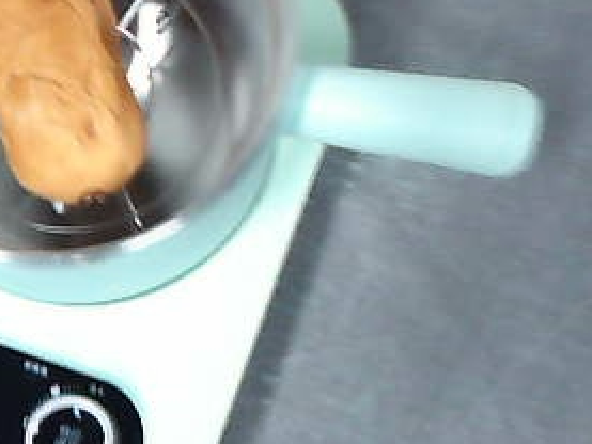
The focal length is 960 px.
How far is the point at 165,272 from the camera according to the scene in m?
0.350

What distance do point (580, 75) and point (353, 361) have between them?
172 mm

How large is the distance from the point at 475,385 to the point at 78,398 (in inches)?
7.14

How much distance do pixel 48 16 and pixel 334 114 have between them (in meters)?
0.100

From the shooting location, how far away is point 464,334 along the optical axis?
0.436 m

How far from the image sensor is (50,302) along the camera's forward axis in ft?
1.187

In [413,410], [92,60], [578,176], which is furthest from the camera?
[578,176]

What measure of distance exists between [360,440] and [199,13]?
19.4cm

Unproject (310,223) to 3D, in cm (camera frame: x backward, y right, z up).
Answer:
(-44.3, 0.7, -0.1)

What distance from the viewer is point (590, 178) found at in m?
0.460

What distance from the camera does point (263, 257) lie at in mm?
379

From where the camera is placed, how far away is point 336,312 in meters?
0.433

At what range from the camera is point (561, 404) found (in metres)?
0.432

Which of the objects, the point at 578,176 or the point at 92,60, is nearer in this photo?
the point at 92,60

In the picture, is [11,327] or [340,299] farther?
[340,299]

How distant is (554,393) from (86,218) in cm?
22.7

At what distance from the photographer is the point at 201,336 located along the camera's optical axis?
14.52 inches

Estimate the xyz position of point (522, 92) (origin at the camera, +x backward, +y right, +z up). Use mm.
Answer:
(-335, 74, 42)

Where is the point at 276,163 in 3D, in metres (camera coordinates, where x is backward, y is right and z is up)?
(-0.388, -0.008, 0.023)

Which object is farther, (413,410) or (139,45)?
(413,410)

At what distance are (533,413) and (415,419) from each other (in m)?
0.050

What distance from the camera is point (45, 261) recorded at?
0.939 feet

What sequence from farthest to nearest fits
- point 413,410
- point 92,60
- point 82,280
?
point 413,410
point 82,280
point 92,60
